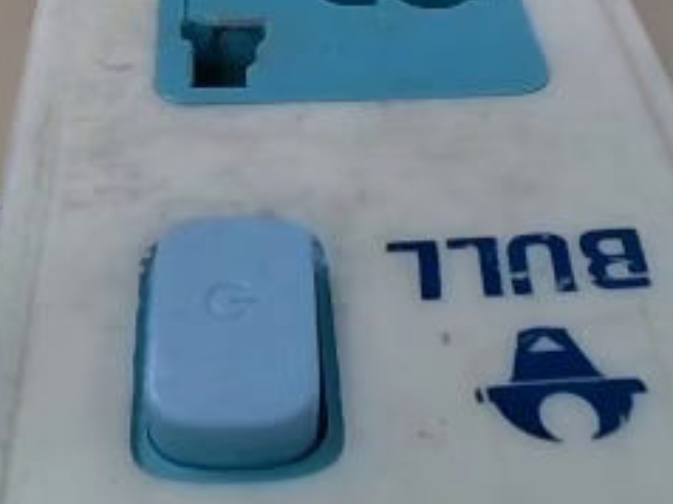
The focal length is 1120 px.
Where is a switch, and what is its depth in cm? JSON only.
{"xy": [233, 375], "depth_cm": 6.6}
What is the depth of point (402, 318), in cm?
7.2
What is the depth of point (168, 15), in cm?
9.8
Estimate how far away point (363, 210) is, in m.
0.08
